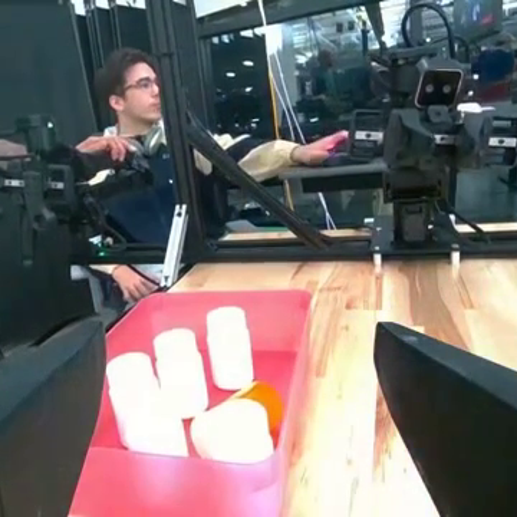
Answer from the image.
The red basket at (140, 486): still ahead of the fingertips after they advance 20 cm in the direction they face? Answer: No
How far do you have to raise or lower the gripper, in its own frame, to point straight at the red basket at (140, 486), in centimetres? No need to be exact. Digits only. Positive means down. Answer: 17
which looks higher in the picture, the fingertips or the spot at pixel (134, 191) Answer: The spot at pixel (134, 191)
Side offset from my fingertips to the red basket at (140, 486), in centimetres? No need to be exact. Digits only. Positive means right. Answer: -5
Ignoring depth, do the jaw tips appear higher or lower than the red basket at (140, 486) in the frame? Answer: Higher
